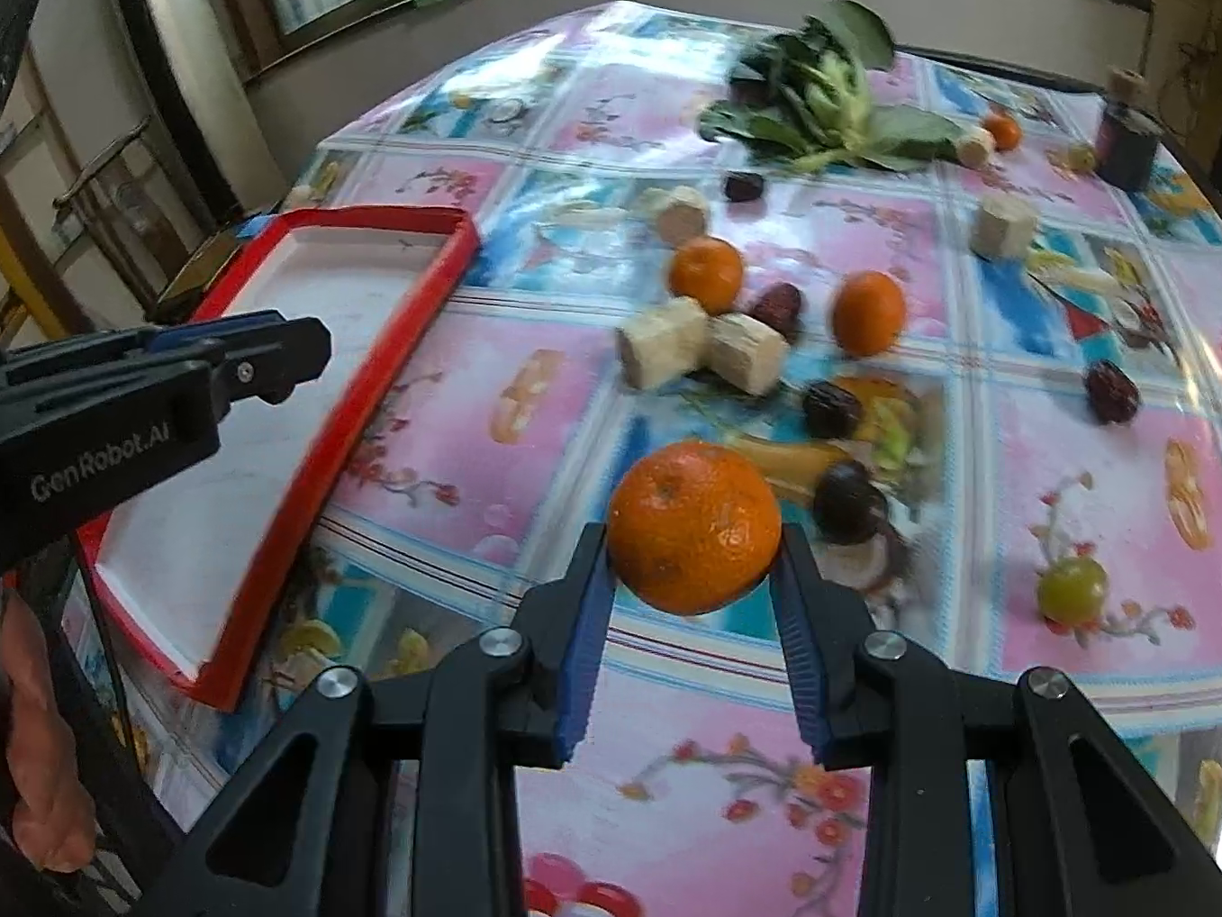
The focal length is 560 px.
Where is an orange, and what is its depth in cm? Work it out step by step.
Pixel: (692, 525)
Edges: (618, 574), (764, 481)
Size in pixels = √((764 - 618)² + (574 - 481)²) = 173 px
Actual size ≈ 3.5 cm
Depth = focal length × actual size / size in pixels = 560 × 3.5 / 173 = 11.3 cm
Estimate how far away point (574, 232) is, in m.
0.303
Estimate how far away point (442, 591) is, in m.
0.177
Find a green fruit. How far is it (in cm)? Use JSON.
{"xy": [1072, 590], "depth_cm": 13.4}
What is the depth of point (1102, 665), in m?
0.129
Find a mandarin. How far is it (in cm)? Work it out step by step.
Pixel: (867, 313)
Edges: (868, 271), (868, 356)
Size in pixels = 356 - 271 = 85 px
Actual size ≈ 3.3 cm
Depth = focal length × actual size / size in pixels = 560 × 3.3 / 85 = 21.7 cm
